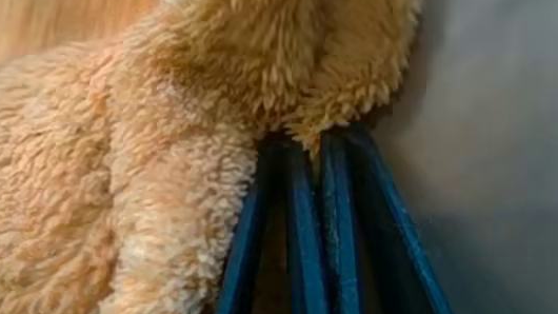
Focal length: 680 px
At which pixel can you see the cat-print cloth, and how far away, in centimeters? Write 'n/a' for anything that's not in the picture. n/a
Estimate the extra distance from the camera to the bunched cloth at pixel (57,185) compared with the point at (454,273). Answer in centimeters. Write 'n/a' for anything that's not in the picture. 2.1 cm
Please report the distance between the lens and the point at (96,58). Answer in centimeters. 15.3 cm
